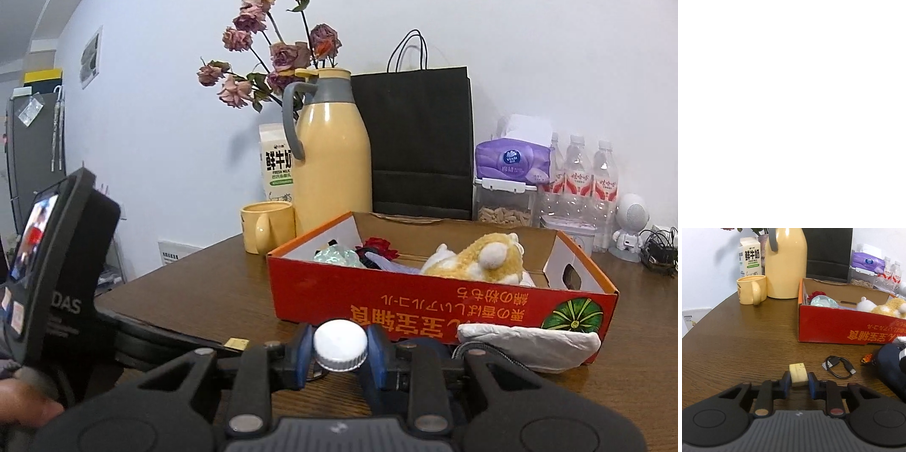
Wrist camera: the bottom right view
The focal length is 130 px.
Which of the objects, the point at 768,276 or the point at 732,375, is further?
the point at 768,276

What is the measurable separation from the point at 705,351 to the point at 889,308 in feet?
1.220

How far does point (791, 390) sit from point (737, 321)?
0.227m

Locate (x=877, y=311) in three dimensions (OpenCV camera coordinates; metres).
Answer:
(0.162, -0.056, 0.208)

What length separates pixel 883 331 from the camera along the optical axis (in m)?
0.196

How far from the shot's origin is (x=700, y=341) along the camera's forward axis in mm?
234

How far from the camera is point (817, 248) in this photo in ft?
1.324

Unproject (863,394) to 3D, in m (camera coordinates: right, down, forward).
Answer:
(0.049, 0.038, 0.075)

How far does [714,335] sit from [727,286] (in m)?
0.550

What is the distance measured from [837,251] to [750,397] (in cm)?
53.0

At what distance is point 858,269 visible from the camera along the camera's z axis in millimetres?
395

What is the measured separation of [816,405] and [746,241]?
1.784 feet

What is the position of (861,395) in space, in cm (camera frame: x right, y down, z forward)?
(4.2, 3.5, 6.8)

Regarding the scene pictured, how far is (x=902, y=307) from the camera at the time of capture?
0.175m

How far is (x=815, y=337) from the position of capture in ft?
0.716

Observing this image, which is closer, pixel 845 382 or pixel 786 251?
pixel 845 382

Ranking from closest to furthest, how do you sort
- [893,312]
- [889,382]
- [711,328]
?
1. [889,382]
2. [893,312]
3. [711,328]

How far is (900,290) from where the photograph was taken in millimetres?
464

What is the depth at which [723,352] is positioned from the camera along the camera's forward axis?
0.209 m

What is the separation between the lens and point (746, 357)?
20.3 cm

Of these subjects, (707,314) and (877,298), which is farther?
(877,298)

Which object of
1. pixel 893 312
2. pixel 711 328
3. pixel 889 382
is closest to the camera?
pixel 889 382

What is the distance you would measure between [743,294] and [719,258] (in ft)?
1.563
